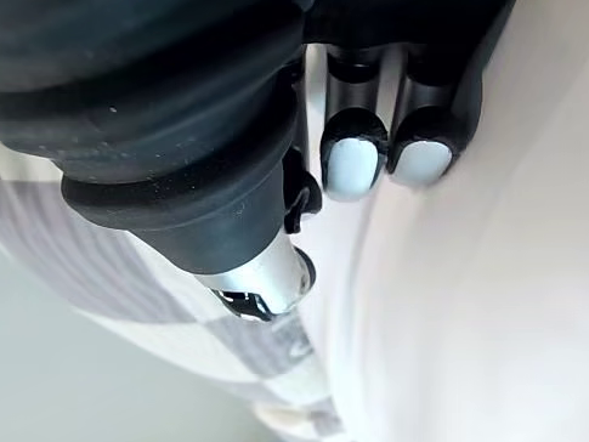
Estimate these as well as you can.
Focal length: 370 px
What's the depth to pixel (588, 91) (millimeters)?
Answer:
~69 mm
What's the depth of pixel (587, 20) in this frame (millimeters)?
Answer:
~66 mm
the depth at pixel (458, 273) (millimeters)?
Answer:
~98 mm
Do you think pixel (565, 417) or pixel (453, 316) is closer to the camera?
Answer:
Pixel (565, 417)
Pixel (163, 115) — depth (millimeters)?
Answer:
~50 mm
